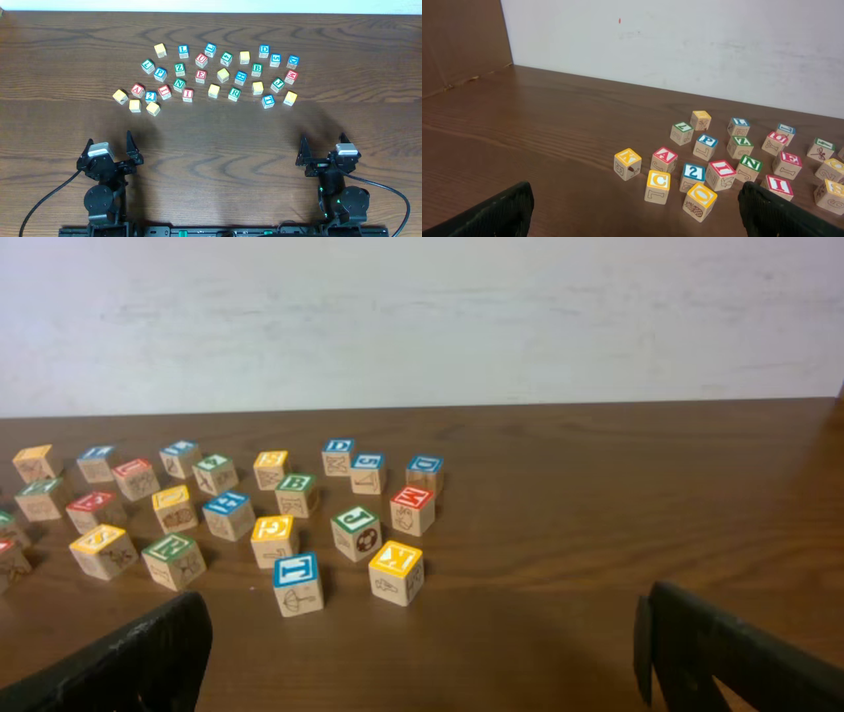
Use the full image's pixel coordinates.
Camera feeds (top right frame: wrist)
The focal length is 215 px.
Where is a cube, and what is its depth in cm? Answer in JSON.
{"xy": [665, 158], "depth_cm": 32.1}
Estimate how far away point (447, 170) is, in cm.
30.2
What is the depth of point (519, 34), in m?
0.64
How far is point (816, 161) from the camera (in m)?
0.39
